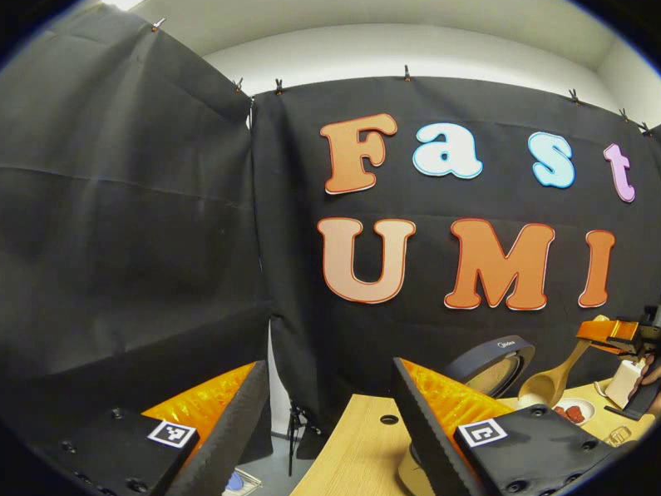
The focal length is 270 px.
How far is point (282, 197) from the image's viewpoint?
936mm

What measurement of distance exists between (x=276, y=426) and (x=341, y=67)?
1875mm

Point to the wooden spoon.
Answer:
(553, 377)

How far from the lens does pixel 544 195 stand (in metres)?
0.645

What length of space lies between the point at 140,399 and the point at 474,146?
1224 millimetres

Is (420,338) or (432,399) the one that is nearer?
(432,399)

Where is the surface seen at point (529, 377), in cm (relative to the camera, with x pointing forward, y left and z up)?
(63.9, -71.2, -51.9)

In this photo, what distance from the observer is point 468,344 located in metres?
0.733

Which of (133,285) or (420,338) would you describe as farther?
(420,338)

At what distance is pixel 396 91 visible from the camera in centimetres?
79.9

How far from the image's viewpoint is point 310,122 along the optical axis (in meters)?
0.892

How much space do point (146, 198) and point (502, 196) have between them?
0.984 meters

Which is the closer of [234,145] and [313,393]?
[234,145]

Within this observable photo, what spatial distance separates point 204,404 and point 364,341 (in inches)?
33.82

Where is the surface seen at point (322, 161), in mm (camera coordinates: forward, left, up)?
(883, 28, 341)

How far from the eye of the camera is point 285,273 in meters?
0.951

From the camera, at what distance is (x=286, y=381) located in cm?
99.0

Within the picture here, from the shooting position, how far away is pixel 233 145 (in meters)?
0.820

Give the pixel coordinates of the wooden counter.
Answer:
(349, 481)
